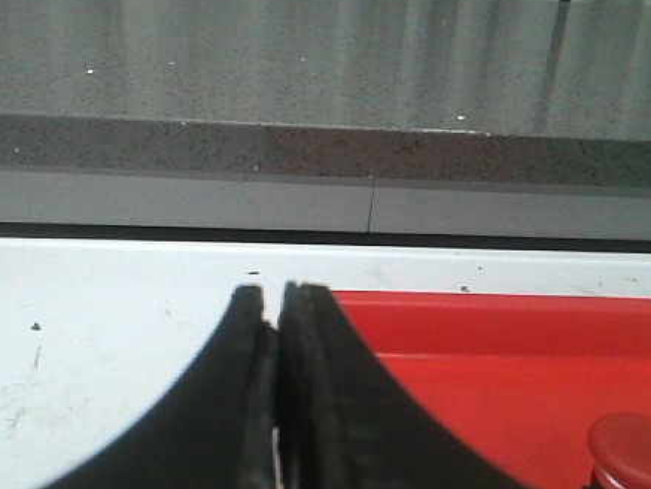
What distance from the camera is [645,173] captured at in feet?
1.826

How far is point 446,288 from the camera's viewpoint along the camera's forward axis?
0.521 meters

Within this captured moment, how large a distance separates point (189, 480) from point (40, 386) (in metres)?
0.360

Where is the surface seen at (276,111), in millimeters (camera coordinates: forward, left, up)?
(537, 37, 99)

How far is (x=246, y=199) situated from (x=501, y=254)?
201mm

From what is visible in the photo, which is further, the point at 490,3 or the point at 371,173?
the point at 490,3

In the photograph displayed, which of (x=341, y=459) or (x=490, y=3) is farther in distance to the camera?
(x=490, y=3)

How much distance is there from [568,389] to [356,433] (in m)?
0.378

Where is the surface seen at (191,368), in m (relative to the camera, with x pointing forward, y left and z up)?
(0.094, 0.017, -0.016)

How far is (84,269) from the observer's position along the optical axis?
503mm

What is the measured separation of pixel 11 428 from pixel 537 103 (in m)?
0.457

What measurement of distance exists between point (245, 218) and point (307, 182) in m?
0.057

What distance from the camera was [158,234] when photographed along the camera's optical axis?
0.555 meters

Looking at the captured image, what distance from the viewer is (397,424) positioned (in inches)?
3.19

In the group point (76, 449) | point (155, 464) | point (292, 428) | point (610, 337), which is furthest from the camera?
point (610, 337)

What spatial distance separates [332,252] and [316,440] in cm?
47.0

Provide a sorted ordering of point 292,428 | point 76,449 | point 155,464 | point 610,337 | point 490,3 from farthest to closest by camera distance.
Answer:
point 490,3, point 610,337, point 76,449, point 292,428, point 155,464

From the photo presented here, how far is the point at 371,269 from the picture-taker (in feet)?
1.765

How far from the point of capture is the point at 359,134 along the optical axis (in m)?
0.520

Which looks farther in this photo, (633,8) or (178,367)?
(633,8)

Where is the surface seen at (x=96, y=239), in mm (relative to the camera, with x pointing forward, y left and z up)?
(540, 171, 4)

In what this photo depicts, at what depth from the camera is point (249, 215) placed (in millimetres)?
556

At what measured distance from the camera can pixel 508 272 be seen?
55.1cm
